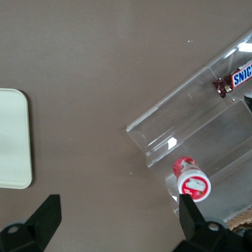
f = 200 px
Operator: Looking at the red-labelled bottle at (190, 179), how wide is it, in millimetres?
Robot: approximately 51 millimetres
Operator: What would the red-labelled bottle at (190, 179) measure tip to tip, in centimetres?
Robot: approximately 9.0 centimetres
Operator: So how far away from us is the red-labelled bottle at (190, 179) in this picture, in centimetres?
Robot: approximately 33.9 centimetres
